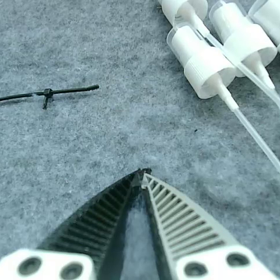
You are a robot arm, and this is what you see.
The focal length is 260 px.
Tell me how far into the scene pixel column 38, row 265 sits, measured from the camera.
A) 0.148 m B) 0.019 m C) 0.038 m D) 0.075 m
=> D
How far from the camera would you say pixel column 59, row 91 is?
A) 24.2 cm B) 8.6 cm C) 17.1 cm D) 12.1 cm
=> C
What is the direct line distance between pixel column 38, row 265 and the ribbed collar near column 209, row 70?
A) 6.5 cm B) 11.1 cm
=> B
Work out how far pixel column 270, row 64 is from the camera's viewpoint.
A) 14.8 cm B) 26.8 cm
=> A
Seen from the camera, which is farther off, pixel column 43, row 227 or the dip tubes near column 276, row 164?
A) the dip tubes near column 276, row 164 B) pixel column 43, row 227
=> B
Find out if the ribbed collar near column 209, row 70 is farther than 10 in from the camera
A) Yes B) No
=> B
